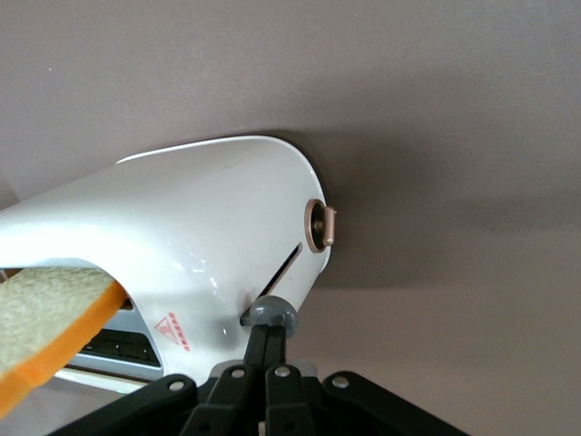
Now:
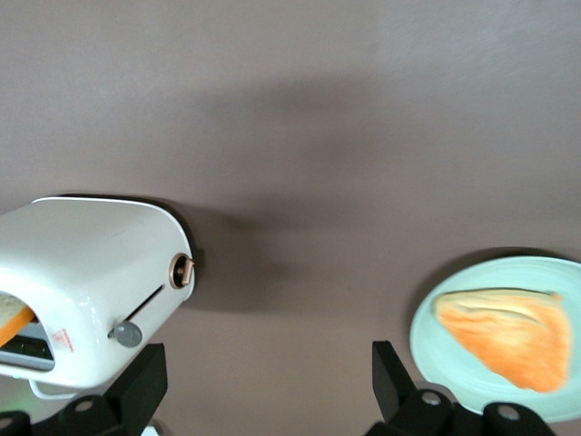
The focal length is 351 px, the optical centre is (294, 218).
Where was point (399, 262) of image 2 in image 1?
out of view
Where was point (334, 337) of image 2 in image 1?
[564, 312]
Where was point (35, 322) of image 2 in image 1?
[128, 307]
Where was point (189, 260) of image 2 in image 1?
[328, 208]
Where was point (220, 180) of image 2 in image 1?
[363, 78]
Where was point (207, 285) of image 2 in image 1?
[349, 250]
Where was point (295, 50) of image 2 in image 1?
out of view
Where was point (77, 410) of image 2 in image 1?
on the gripper
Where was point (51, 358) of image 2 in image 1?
[157, 362]
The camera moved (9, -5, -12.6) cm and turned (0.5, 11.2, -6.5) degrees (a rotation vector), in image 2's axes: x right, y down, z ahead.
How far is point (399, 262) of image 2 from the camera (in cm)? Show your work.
Match in image 1: out of view, so can't triangulate
Estimated depth ~ 35.8 cm
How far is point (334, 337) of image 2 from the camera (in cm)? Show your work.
Match in image 1: (564, 312)
Lens distortion: small
Without the rotation = (564, 312) rotated by (-0.5, -11.2, 6.5) degrees = (458, 328)
Shift in x = 458 - 334 = 124 px
Pixels from centre = 458 - 294 = 164 px
Depth = (focal length * move right - pixels from centre * move ahead) / shift = (351 * 9 - 164 * (-12.6)) / 124 = (3159 - (-2066.4)) / 124 = 5225.4 / 124 = 42.1 cm
